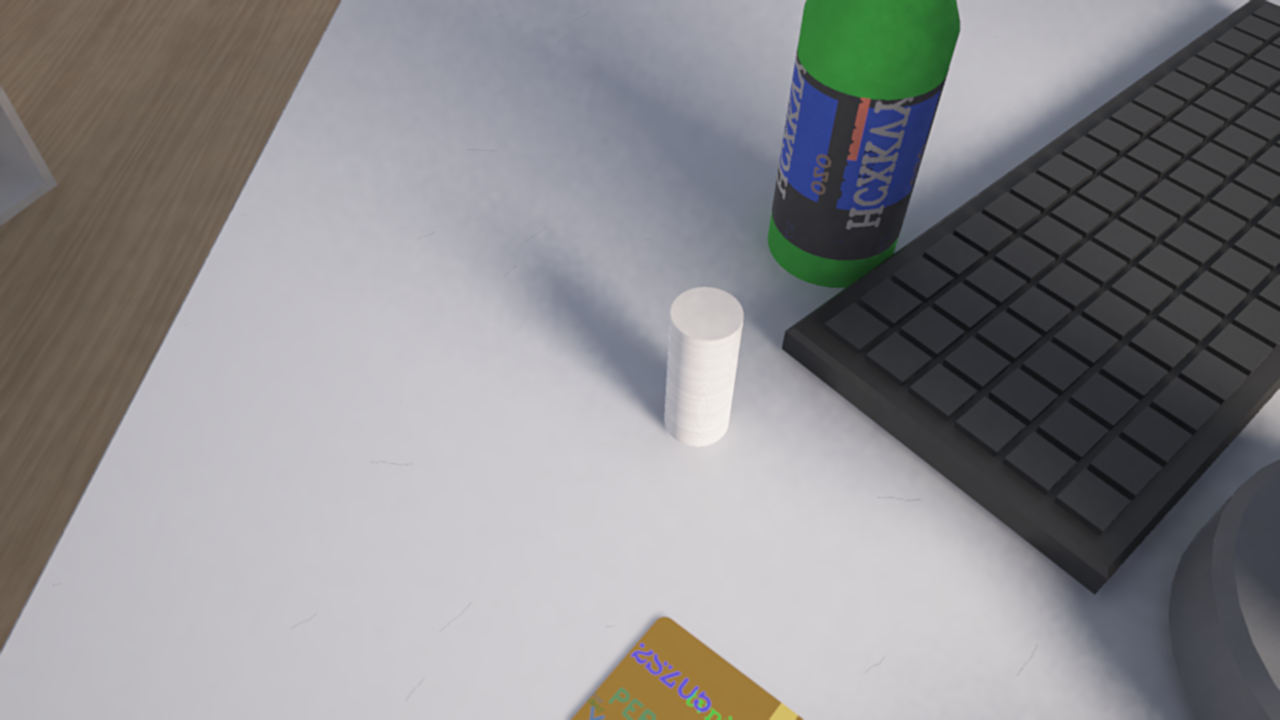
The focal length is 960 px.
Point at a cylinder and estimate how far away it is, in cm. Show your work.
Location: (701, 364)
Edge pixels: (668, 361), (735, 371)
Size in pixels = √((735 - 668)² + (371 - 361)²) = 68 px
True size ≈ 2.1 cm
Depth = focal length · true size / size in pixels = 960 · 2.1 / 68 = 29.6 cm
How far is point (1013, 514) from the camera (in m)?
0.301
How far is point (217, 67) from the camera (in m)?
1.774
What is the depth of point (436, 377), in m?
0.344
